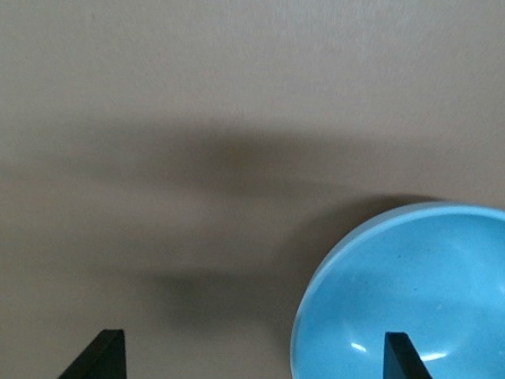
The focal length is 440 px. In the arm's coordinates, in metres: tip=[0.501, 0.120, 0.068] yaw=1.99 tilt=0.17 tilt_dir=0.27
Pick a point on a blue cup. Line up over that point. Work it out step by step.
Blue cup: pixel (496, 303)
Where the gripper would land: (268, 257)
Error right in the image ≈ 0.118 m
Error up in the image ≈ -0.021 m
Image right, in the arm's axes = (cos(yaw), sin(yaw)) = (cos(1.99), sin(1.99)) = (-0.407, 0.913)
Image up, in the arm's axes = (-sin(yaw), cos(yaw)) = (-0.913, -0.407)
Move = error right * image right + error up * image up = 0.118 * (-0.407, 0.913) + (-0.021) * (-0.913, -0.407) = (-0.029, 0.116) m
New position = tip + move = (0.501, 0.120) + (-0.029, 0.116) = (0.472, 0.236) m
Length of the move = sqrt((-0.029)^2 + 0.116^2) = 0.120 m
Lined up to begin with (within 0.02 m)? 0.120 >= 0.02, so no
